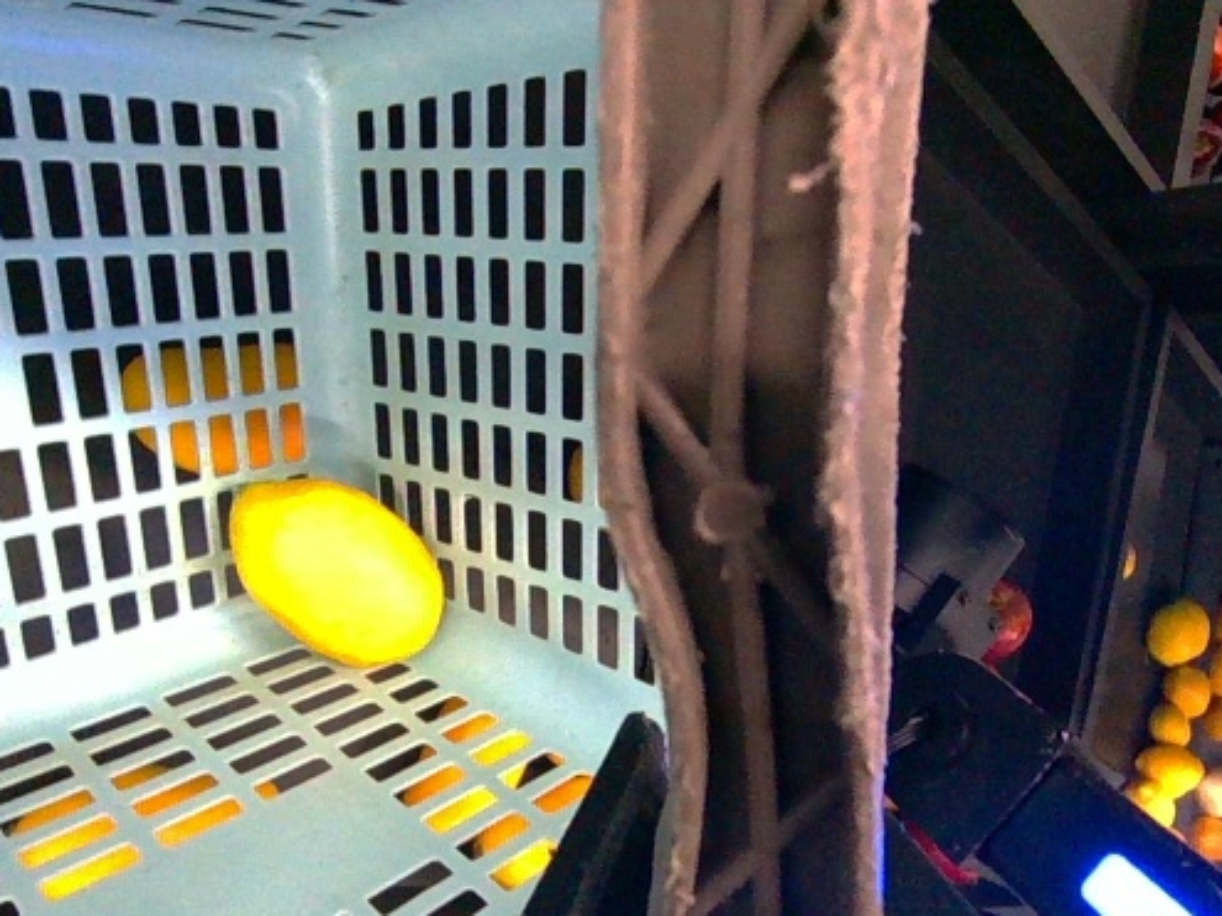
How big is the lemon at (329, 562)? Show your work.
True size: about 7.8 cm
Edges: (241, 492), (427, 640)
Size in pixels = sqrt((427 - 241)^2 + (640 - 492)^2) = 238 px
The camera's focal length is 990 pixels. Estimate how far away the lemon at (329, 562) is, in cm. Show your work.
Depth = focal length * true size / size in pixels = 990 * 7.8 / 238 = 32.4 cm
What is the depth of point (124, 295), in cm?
29.2
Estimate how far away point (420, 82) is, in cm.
28.7
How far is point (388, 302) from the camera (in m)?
0.327
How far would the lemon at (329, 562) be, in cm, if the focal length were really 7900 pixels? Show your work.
Depth = focal length * true size / size in pixels = 7900 * 7.8 / 238 = 258.9 cm
